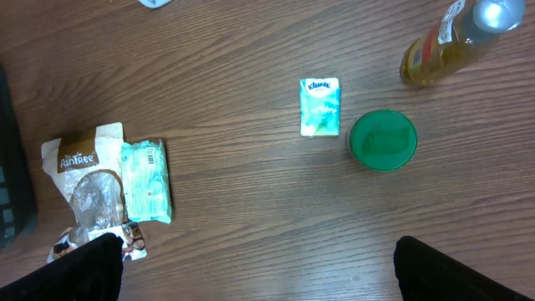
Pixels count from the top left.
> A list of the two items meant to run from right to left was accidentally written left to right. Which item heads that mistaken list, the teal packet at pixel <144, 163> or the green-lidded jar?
the teal packet
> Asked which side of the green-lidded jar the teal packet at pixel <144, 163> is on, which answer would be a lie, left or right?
right
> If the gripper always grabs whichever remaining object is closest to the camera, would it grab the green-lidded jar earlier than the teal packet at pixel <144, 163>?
yes
